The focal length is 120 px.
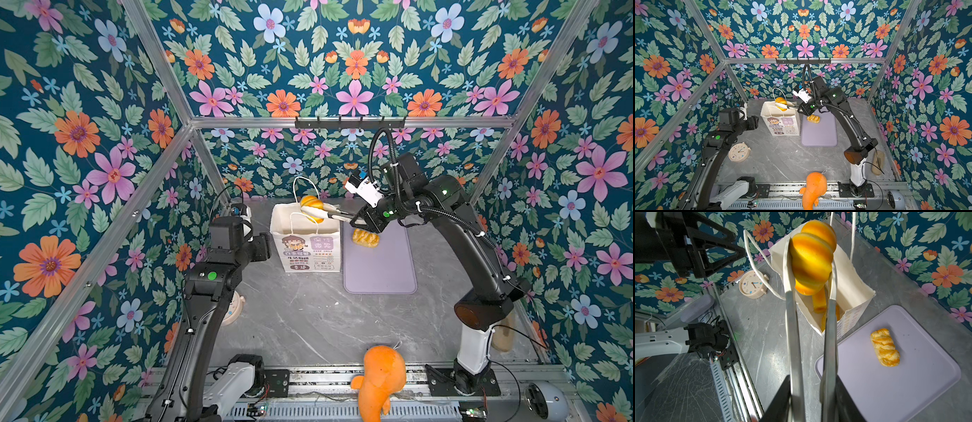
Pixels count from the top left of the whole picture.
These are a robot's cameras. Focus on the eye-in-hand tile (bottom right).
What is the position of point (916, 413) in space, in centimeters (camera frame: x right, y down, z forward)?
(30.3, 27.7, 34.4)

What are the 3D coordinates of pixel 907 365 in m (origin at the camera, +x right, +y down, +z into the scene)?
(0.310, 0.159, 0.383)

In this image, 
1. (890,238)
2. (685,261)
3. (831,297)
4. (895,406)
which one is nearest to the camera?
(831,297)

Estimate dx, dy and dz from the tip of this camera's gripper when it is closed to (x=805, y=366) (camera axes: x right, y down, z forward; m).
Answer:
(-0.020, 0.132, 0.340)

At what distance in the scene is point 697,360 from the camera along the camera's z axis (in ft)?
1.640

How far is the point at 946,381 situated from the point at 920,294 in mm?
278

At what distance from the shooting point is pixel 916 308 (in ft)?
1.417

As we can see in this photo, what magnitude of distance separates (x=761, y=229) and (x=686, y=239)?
18.23 inches

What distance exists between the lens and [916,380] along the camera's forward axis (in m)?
0.369

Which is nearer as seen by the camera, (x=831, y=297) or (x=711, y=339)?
(x=831, y=297)

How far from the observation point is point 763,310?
52.7 cm

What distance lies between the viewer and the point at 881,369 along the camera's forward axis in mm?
391

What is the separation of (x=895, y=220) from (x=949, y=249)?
0.615 ft

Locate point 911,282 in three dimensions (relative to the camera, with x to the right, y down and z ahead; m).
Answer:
(0.400, -0.118, 0.472)

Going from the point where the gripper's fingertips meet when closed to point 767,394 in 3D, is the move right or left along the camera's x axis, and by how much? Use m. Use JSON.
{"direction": "left", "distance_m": 0.155}

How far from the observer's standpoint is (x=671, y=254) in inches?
6.44

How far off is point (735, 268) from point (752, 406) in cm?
60.6

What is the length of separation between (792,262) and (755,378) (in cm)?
47.7

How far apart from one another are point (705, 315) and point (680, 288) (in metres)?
0.162

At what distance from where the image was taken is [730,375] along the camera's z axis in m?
0.461

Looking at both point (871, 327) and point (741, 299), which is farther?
point (741, 299)

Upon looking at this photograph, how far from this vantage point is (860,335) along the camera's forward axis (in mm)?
432

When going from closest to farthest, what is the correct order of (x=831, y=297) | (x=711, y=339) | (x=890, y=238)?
1. (x=831, y=297)
2. (x=711, y=339)
3. (x=890, y=238)

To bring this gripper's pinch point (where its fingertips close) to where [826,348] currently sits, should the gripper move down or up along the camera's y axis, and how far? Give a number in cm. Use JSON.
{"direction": "up", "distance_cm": 3.0}

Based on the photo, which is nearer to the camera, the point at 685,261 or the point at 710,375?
the point at 685,261

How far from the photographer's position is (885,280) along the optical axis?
481 millimetres

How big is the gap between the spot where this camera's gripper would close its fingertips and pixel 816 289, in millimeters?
86
